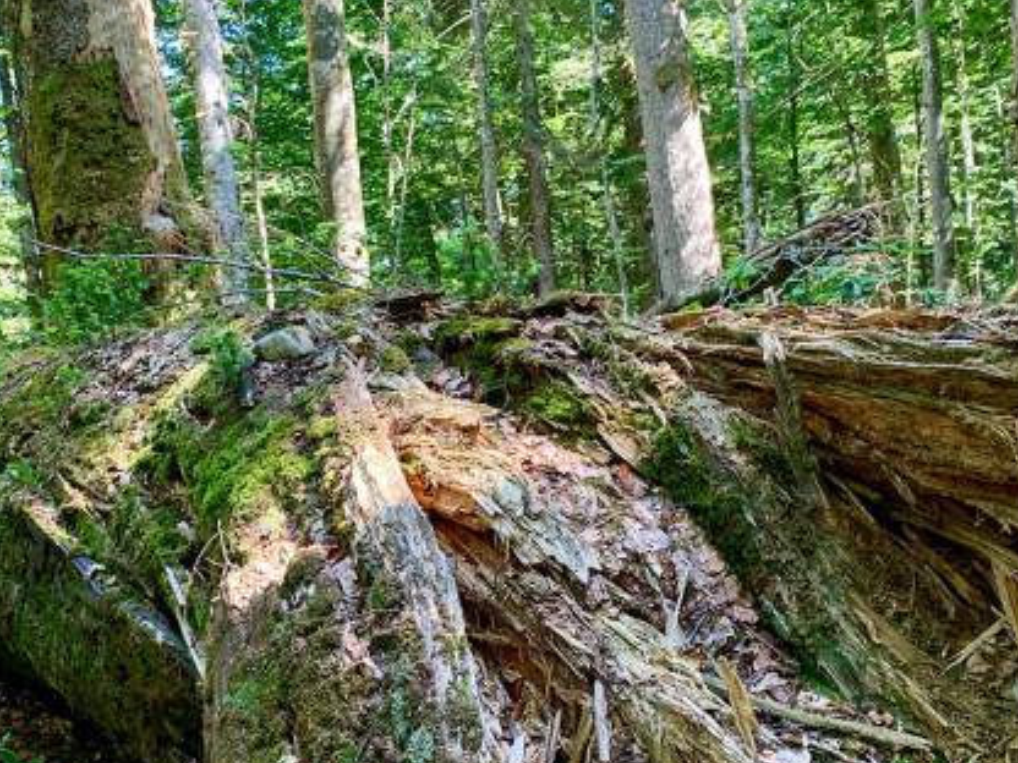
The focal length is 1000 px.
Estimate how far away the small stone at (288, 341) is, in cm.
399.6
